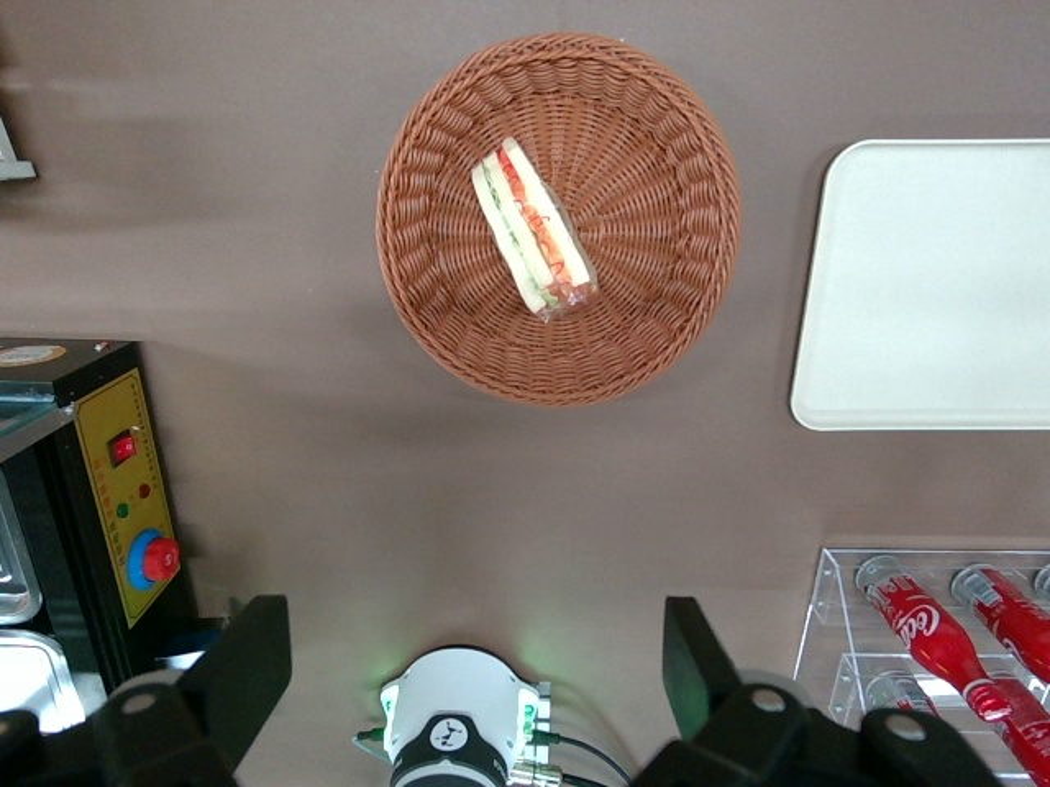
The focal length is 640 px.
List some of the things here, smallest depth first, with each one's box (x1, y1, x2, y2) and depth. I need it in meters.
wrapped sandwich: [472, 138, 597, 321]; 0.457 m
round wicker basket: [377, 34, 740, 405]; 0.534 m
black and yellow machine: [0, 338, 200, 730]; 0.559 m
red cola bottle: [856, 556, 1011, 721]; 0.580 m
white rectangular tray: [791, 139, 1050, 430]; 0.584 m
red cola bottle: [952, 564, 1050, 682]; 0.623 m
clear plastic bin: [794, 549, 1050, 785]; 0.735 m

